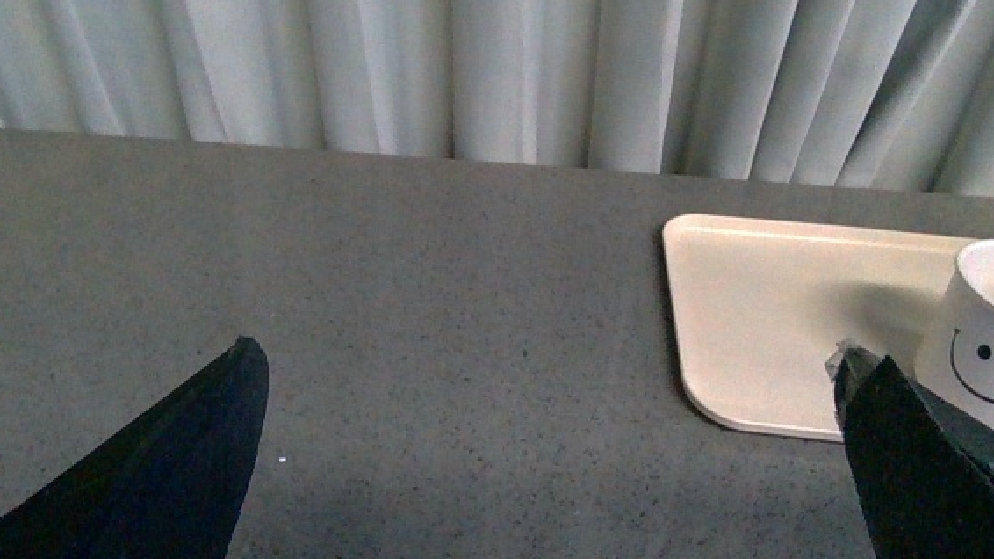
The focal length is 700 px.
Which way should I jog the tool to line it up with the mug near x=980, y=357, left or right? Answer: right
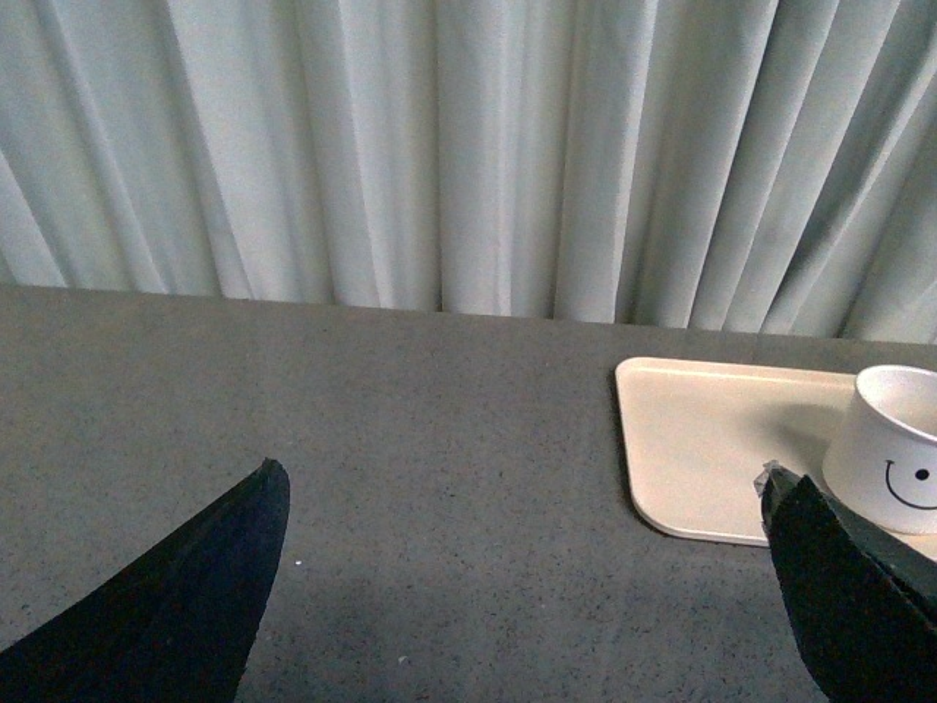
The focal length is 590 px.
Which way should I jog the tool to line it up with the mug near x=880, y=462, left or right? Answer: right
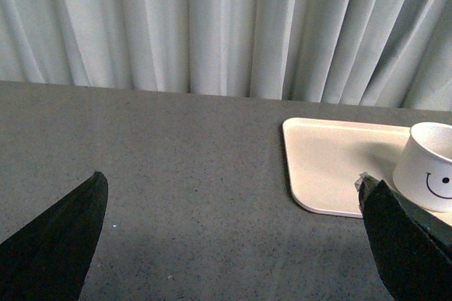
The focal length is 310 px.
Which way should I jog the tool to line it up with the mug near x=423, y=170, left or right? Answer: right
